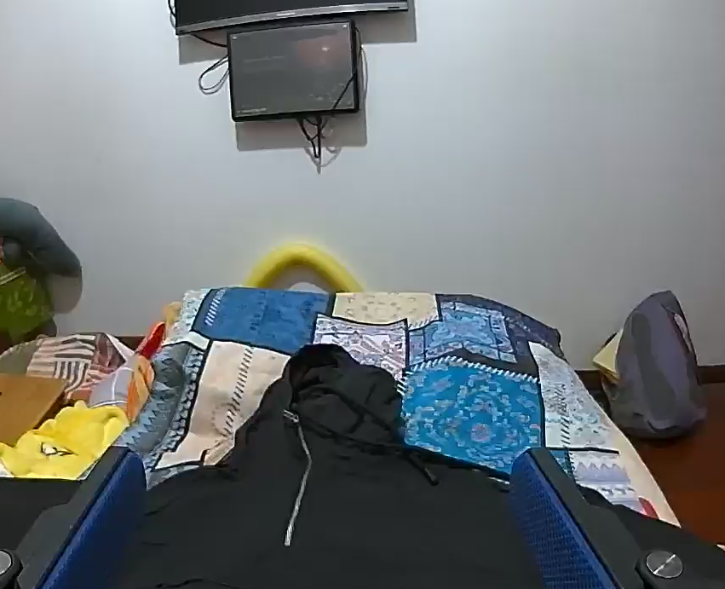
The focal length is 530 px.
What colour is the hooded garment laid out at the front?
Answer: Black
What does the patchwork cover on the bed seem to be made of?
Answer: Fabric
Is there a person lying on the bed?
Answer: No, nobody is lying on the bed.
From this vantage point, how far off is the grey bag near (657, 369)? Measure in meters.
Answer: 1.46
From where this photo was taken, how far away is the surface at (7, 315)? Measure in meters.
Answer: 1.53
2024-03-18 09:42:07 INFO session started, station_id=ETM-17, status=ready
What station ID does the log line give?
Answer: ETM-17
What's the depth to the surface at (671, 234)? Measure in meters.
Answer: 1.60
